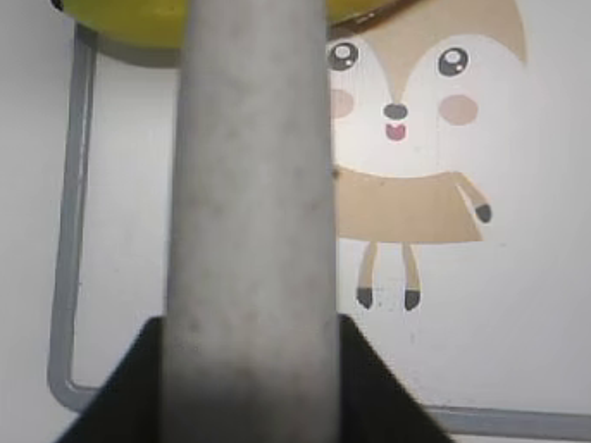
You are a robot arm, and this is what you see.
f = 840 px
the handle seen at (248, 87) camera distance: 4 inches
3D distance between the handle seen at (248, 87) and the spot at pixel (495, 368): 8 inches
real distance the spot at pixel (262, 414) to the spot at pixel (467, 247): 8 inches
